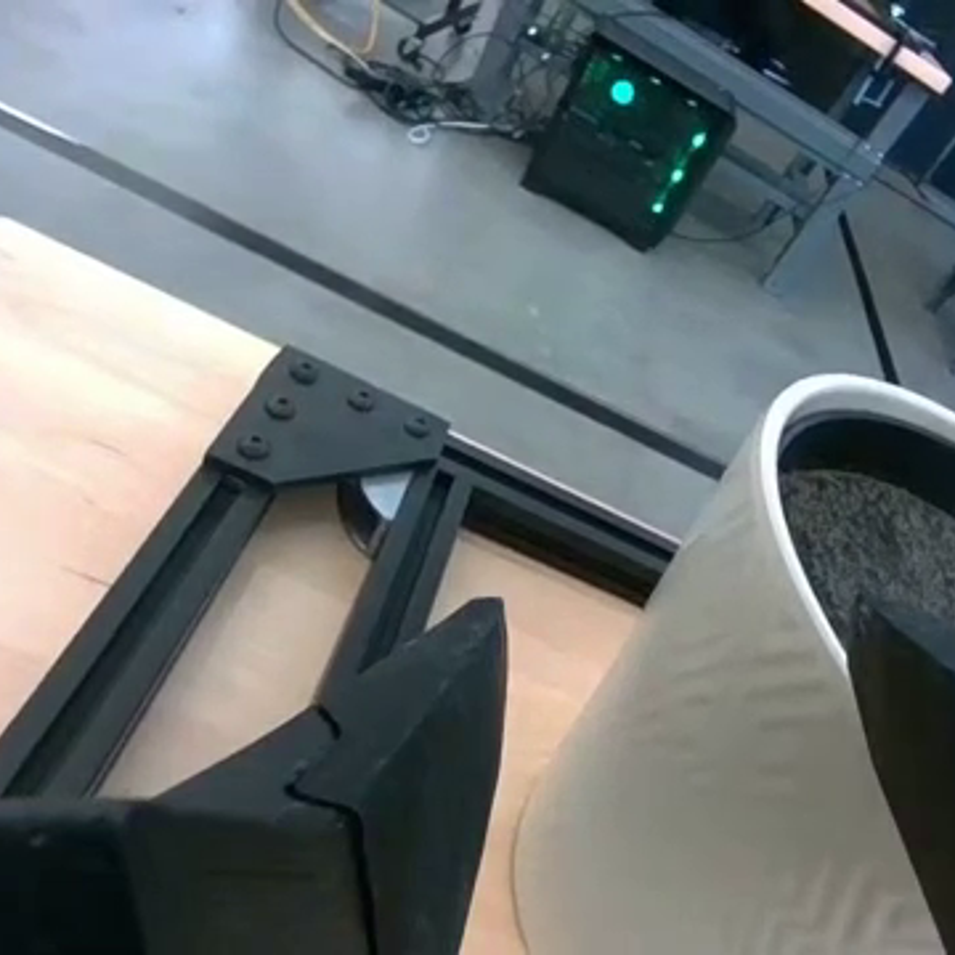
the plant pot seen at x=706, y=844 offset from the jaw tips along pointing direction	0.02 meters
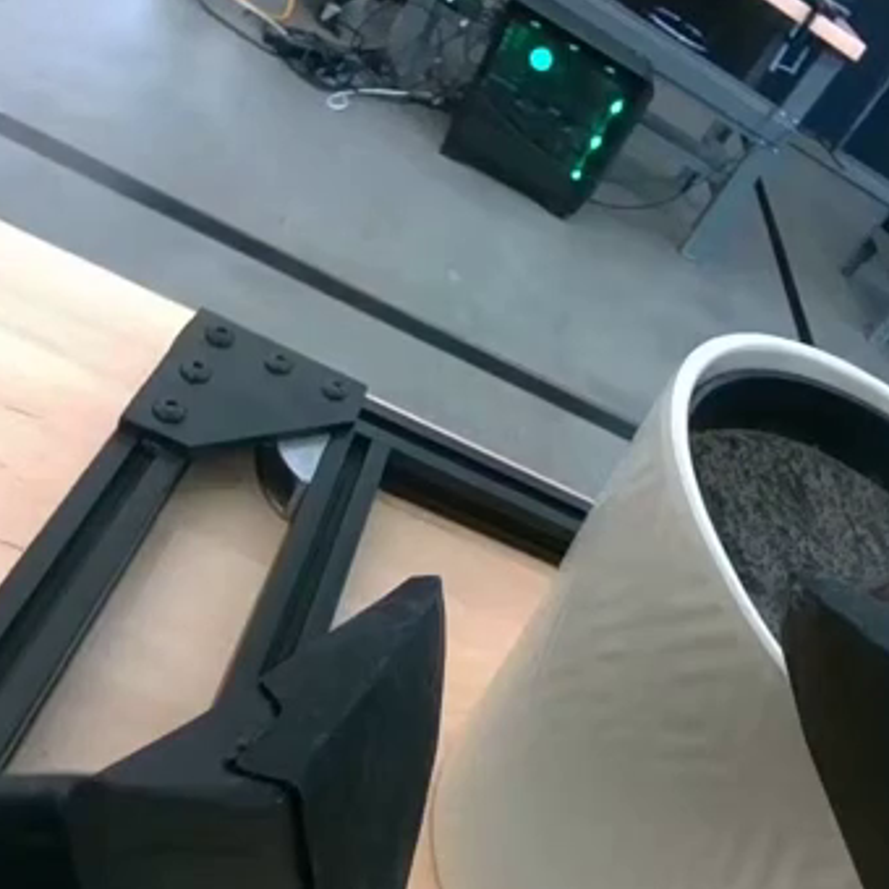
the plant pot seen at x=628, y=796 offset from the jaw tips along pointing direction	0.02 meters
